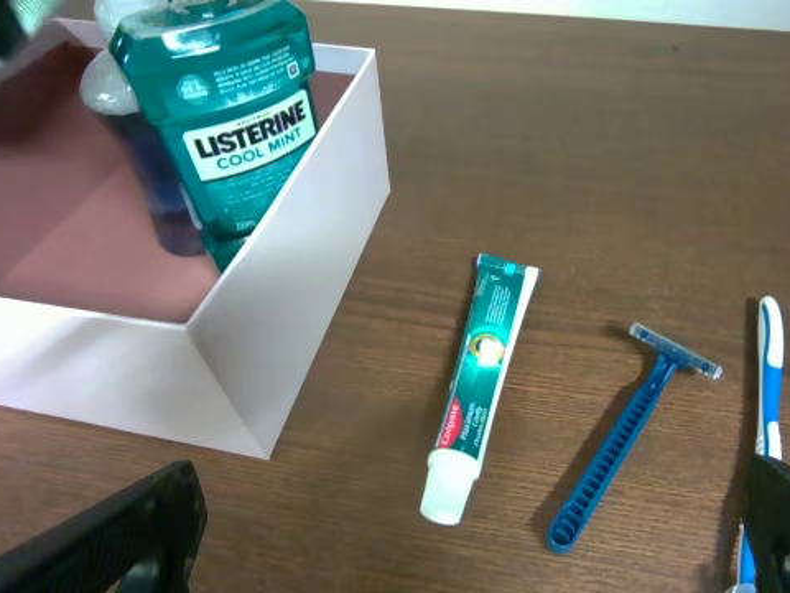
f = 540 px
Euclidean distance, fingertips → the toothbrush seen at (769, 315)?
9.3 inches
In which lateral direction, left or right, does the green mouthwash bottle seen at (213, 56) sit relative to the gripper?
left
Would you say the toothpaste tube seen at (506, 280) is left or right of the gripper?
right
Quick sanity check: is the blue razor seen at (678, 356) closer than 10 inches to the end effector tips?
yes
